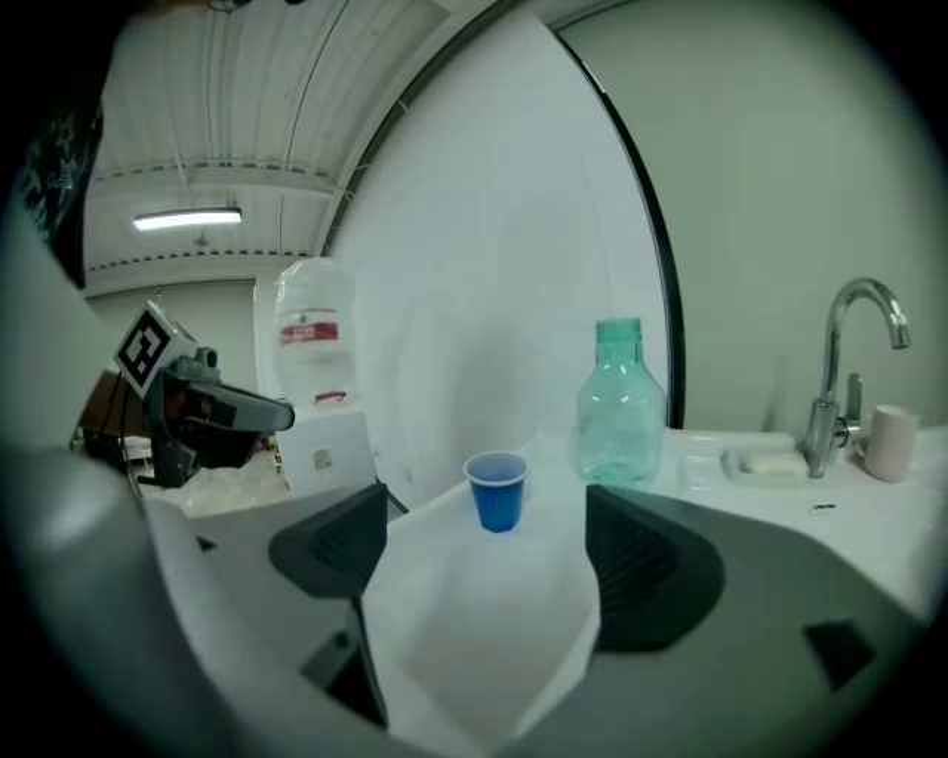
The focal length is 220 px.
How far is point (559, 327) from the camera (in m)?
0.456
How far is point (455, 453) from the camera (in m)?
0.766
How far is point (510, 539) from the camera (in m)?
0.211
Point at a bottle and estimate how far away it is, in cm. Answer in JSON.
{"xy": [619, 407], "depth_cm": 26.2}
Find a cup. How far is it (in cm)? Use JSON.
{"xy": [498, 489], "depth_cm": 21.0}
